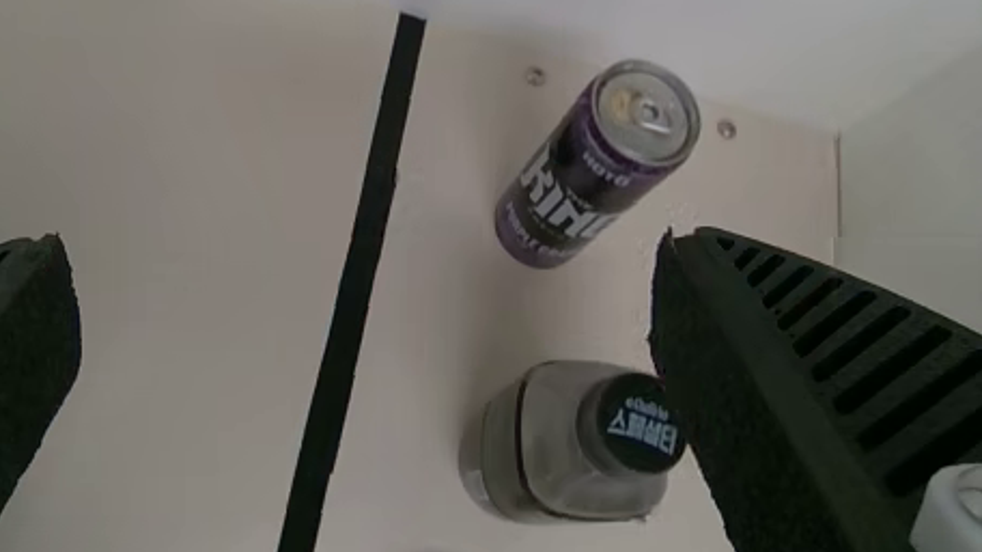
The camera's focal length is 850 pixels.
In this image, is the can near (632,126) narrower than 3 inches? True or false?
true

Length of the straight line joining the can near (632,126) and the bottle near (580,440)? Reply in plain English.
distance from the can near (632,126) to the bottle near (580,440) is roughly 5.7 inches

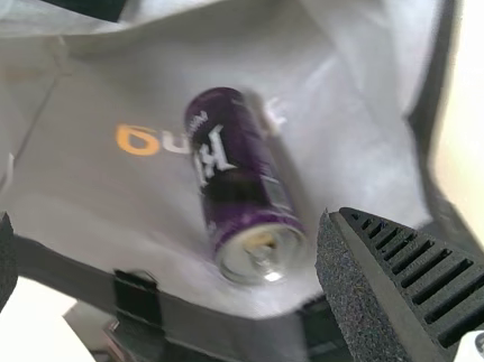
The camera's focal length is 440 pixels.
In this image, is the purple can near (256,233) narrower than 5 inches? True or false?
true

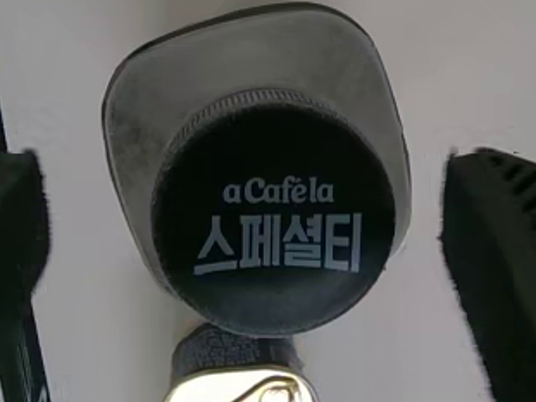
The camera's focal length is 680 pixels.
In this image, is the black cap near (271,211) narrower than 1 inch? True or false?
false

